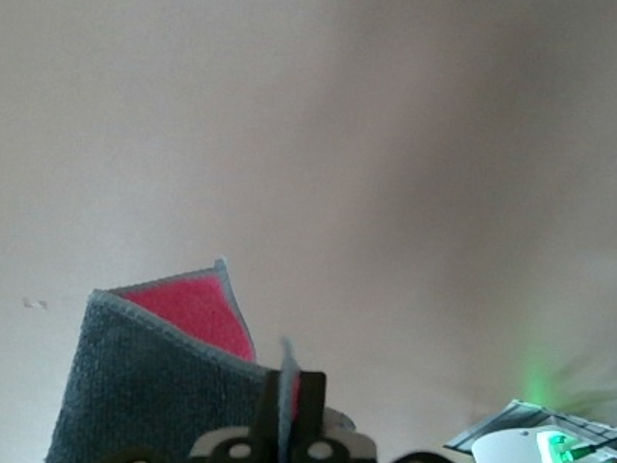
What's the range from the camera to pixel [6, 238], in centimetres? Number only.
66

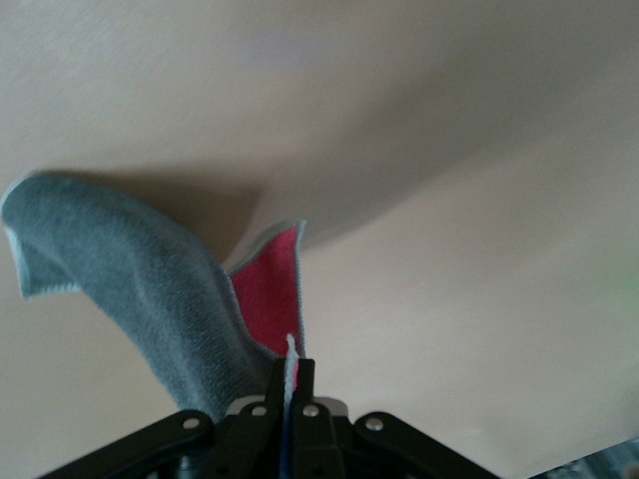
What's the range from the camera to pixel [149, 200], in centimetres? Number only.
26

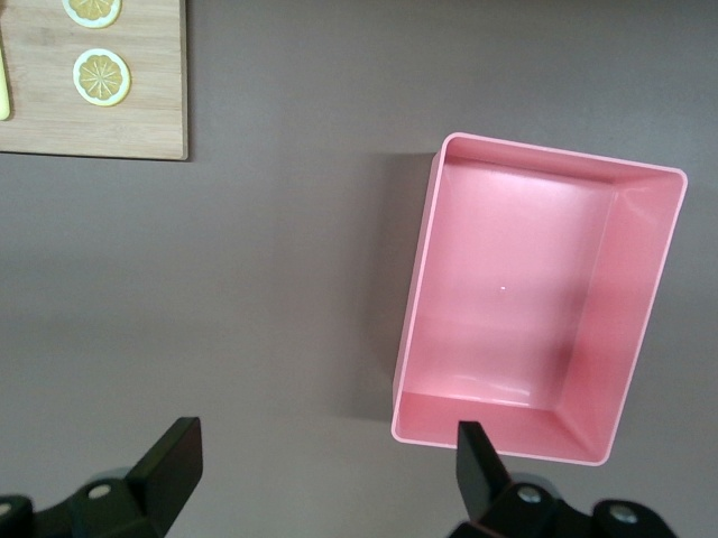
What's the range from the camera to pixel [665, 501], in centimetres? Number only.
59

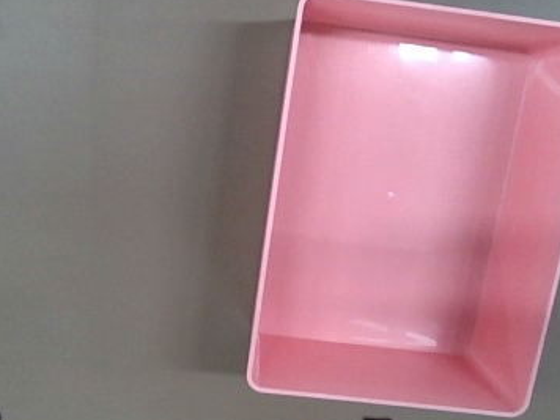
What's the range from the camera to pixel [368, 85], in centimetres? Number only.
57

